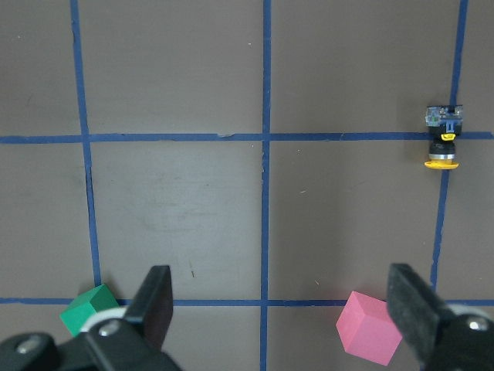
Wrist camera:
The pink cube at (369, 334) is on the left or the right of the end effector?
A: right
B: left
A
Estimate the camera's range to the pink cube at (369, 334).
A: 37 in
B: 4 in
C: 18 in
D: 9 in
C
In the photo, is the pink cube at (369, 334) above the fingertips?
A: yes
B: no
B
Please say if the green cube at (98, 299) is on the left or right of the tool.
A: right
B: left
B
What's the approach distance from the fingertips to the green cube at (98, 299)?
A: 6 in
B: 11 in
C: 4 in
B
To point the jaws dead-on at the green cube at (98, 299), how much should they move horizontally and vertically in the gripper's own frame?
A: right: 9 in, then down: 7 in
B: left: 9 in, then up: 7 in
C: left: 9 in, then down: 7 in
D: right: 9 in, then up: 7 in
C
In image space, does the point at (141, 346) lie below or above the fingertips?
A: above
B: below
B
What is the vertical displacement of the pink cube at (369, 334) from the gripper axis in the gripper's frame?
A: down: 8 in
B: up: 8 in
A
